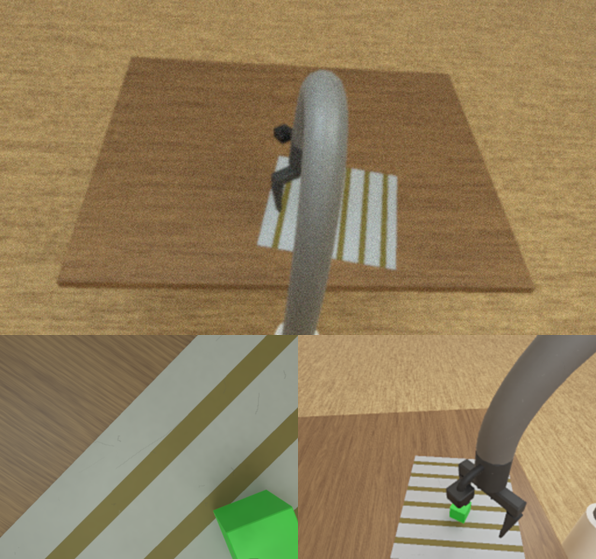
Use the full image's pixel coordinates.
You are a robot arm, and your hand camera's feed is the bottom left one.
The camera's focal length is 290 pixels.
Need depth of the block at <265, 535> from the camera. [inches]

6.5 in

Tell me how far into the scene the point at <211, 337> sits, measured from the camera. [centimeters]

19.3 cm

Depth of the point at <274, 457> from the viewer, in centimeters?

20.0 cm

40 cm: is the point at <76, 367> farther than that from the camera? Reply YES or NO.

NO

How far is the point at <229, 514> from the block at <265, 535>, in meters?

0.027 m

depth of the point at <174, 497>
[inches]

8.1 in

